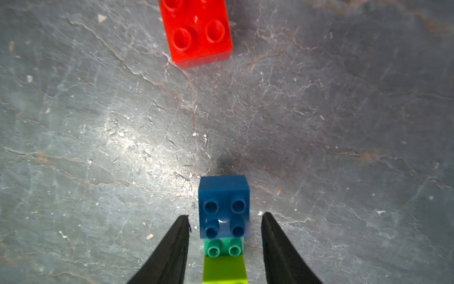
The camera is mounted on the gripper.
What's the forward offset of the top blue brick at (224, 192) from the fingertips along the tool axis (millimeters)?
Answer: 9 mm
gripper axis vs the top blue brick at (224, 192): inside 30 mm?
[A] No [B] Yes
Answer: [B] Yes
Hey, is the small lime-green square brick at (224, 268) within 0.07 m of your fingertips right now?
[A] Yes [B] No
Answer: [A] Yes
